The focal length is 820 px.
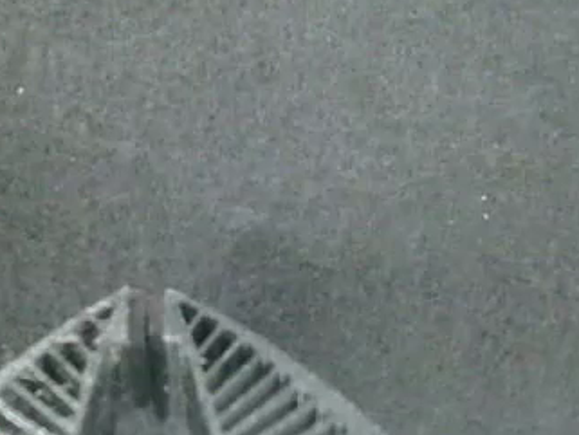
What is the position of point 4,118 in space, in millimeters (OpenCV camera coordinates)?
(-51, -18, 143)

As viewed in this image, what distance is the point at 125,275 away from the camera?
143 millimetres

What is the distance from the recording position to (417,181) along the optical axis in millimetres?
152

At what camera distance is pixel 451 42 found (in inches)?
6.12

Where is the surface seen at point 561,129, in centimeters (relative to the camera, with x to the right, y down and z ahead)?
(5.0, -1.6, 15.7)

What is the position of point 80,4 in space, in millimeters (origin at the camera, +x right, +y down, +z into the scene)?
(-38, -39, 147)

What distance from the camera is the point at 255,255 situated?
14.6cm

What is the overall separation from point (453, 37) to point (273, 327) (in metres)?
0.06

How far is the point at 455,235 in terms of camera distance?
152mm

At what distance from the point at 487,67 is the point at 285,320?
6.0cm

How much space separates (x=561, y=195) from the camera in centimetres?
15.5

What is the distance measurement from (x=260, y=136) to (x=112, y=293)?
0.04 m

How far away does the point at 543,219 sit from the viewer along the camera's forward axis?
0.506ft

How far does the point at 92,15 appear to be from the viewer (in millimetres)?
147

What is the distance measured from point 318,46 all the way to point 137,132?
3.7 cm

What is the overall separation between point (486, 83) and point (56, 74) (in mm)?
79

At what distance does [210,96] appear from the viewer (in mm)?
148
